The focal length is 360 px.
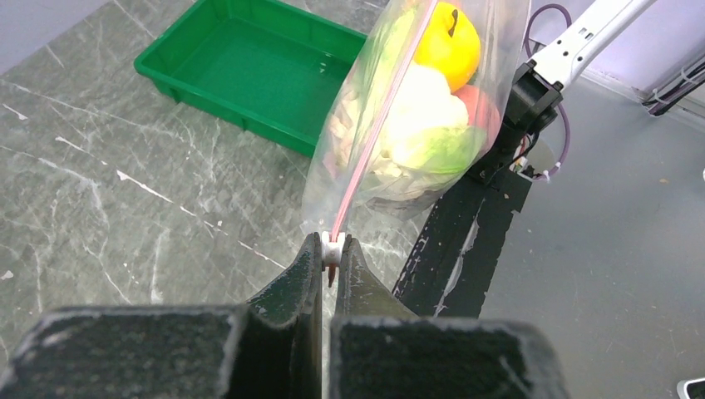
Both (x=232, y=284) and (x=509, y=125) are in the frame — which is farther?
(x=509, y=125)

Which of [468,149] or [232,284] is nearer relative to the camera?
[468,149]

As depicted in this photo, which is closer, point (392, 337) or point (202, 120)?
point (392, 337)

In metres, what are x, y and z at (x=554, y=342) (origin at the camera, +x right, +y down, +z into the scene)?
(0.275, 0.191, 0.481)

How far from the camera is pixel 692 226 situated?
23.22 inches

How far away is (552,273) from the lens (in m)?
0.52

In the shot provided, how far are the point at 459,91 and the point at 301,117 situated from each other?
0.35 meters

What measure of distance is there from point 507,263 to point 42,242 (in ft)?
2.09

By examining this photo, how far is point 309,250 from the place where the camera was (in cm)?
12.2

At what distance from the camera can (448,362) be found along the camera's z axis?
31 mm

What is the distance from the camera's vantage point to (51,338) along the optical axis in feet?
0.11

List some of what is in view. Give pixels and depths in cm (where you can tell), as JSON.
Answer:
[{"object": "zipper", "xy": [367, 150]}, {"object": "bag", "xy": [391, 174], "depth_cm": 24.5}, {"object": "white slider", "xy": [331, 248], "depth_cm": 12.8}]

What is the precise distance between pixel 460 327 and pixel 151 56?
0.65 m

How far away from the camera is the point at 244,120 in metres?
0.53

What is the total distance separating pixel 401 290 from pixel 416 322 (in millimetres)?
474

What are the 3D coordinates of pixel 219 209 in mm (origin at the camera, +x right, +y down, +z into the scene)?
(-188, 12, 513)

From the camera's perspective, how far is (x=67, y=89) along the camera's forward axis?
573mm

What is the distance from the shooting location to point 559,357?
46.8 centimetres
